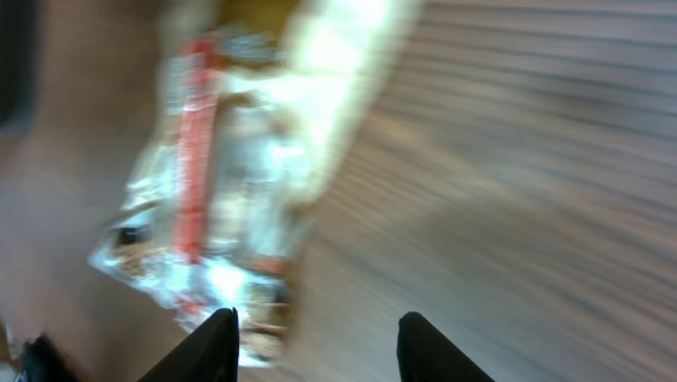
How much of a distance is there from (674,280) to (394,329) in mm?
115

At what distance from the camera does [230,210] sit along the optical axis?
213 millimetres

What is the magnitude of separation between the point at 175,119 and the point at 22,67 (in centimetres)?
24.1

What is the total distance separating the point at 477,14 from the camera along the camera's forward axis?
0.541ft

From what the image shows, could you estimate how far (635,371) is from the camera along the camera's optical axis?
0.151 metres

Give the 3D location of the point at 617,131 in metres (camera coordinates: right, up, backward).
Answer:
(0.103, 0.022, -0.146)

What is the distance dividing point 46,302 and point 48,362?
0.210 feet

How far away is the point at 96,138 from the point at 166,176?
0.407 ft

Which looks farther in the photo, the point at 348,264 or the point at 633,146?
the point at 348,264

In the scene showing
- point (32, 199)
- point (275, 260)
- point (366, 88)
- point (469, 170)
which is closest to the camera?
point (469, 170)

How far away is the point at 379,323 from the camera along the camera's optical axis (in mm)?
205

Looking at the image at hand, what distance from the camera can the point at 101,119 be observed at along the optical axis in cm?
32.0

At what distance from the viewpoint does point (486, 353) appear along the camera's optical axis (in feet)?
0.587

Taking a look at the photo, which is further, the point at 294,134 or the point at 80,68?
the point at 80,68

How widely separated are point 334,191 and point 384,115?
0.049m

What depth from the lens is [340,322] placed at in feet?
0.714

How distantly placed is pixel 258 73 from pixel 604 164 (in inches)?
6.08

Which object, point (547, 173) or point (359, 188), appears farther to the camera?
point (359, 188)

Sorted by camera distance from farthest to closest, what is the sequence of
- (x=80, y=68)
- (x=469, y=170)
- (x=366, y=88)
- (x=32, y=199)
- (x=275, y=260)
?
(x=32, y=199) → (x=80, y=68) → (x=275, y=260) → (x=366, y=88) → (x=469, y=170)

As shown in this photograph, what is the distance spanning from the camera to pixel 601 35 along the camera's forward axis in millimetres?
145

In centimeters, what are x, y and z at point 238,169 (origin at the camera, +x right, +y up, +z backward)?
(-5.5, 1.2, -21.1)

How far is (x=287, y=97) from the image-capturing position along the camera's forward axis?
190 millimetres

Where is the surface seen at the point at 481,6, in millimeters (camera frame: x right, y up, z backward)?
(60, 77, -164)
